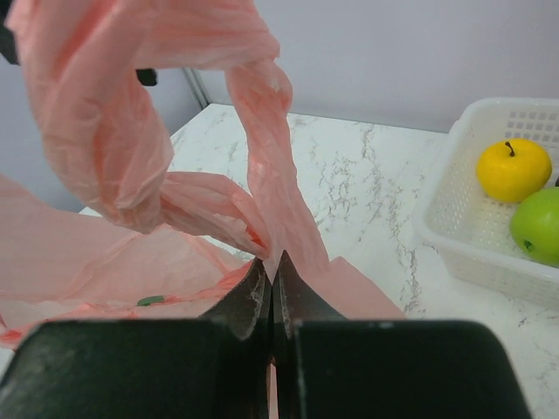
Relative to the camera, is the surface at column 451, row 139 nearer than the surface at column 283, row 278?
nope
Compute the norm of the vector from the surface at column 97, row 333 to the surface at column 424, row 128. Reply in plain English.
Straight-line distance, the surface at column 97, row 333 to the surface at column 424, row 128: 68.6 cm.
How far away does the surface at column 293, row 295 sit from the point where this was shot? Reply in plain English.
From the lens, the surface at column 293, row 295 is about 9.4 cm away.
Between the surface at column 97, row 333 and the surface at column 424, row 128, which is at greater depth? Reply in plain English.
Of the two, the surface at column 97, row 333 and the surface at column 424, row 128, the farther is the surface at column 424, row 128.
